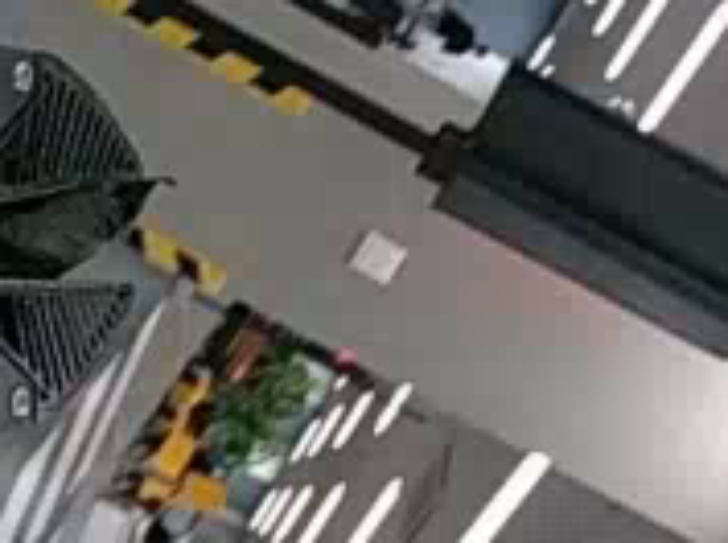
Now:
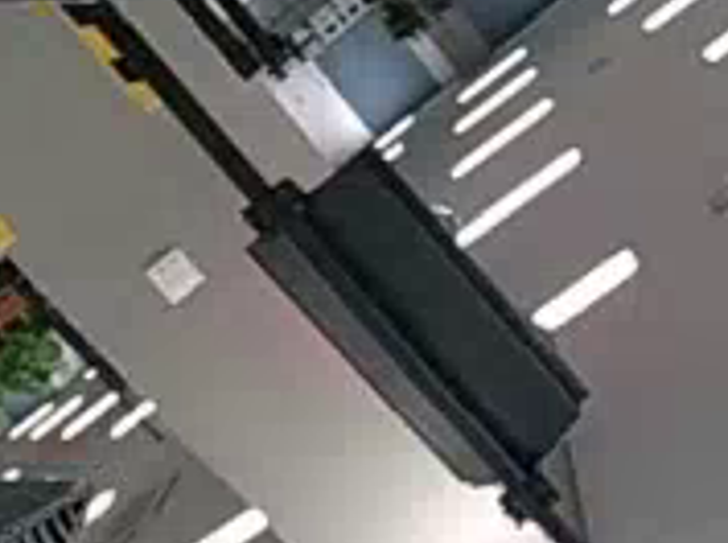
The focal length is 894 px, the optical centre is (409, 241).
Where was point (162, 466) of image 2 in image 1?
[435, 445]
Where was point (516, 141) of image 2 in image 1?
[663, 17]
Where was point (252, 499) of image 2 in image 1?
[526, 445]
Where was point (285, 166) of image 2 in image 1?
[442, 113]
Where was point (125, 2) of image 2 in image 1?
[248, 21]
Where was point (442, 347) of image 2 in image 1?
[656, 231]
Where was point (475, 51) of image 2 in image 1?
out of view
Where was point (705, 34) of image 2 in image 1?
out of view
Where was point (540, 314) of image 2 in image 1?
out of view
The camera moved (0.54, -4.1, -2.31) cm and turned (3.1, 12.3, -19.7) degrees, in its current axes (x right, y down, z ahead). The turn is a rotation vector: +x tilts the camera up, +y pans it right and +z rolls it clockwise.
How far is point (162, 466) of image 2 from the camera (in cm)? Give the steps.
In image 1: (435, 445)
Lens distortion: small
With the camera's turn undone = (435, 445) rotated by (-3.1, -12.3, 19.7) degrees = (161, 465)
Disparity in x = 161 - 162 = -1 px, too small to triangulate
Depth ~ 627.8 cm
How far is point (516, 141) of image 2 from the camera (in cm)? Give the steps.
In image 1: (663, 17)
Lens distortion: small
With the camera's turn undone = (663, 17) rotated by (-3.1, -12.3, 19.7) degrees = (515, 137)
Disparity in y = 137 - 141 = -4 px, too small to triangulate
Depth ~ 777.0 cm
